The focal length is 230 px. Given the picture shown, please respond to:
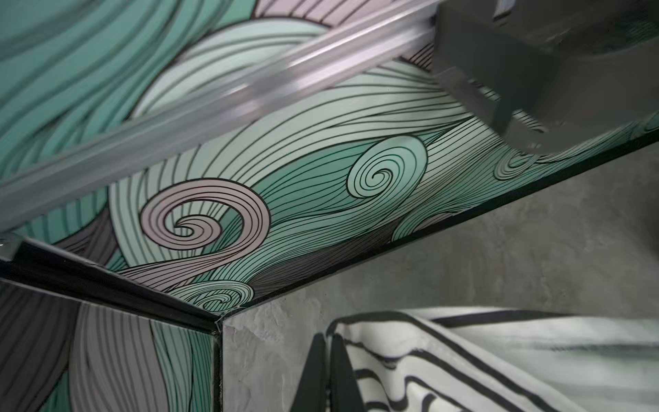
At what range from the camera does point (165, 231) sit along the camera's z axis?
1.043 feet

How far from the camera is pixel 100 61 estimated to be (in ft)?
0.566

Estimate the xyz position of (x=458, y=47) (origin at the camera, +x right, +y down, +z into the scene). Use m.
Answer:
(0.109, -0.124, 0.190)

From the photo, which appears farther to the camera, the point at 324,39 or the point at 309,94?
the point at 309,94

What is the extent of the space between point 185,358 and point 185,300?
0.328 feet

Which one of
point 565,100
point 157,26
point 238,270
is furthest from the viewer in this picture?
point 238,270

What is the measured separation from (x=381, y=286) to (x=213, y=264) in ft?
1.032

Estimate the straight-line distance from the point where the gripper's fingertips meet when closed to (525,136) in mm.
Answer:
196

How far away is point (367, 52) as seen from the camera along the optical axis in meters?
0.216

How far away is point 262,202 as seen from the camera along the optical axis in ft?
1.098

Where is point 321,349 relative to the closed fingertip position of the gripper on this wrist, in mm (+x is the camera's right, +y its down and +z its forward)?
(-2, -5, -16)

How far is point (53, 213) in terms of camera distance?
24.6cm

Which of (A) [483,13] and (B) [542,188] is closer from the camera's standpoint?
(A) [483,13]

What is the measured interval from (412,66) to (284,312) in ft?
1.484

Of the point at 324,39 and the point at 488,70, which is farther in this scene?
the point at 324,39

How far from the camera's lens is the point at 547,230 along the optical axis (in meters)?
0.437

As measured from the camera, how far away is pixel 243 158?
0.273m

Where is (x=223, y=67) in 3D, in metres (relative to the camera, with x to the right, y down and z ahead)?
(-0.088, -0.113, 0.198)

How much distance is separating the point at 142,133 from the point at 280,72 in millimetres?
137

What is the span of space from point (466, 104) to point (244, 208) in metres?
0.287

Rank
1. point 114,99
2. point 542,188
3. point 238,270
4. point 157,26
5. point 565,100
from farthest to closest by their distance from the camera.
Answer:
point 542,188 → point 238,270 → point 114,99 → point 157,26 → point 565,100

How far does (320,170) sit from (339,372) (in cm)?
27.2

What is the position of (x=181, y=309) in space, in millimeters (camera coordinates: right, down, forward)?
(-285, 186, 453)

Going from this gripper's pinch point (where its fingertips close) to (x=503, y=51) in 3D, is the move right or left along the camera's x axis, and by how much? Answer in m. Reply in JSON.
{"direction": "right", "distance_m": 0.122}

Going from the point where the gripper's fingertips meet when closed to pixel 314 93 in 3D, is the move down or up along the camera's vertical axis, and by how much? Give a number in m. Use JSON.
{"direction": "up", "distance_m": 0.156}

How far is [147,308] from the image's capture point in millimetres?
390

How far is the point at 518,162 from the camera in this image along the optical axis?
447mm
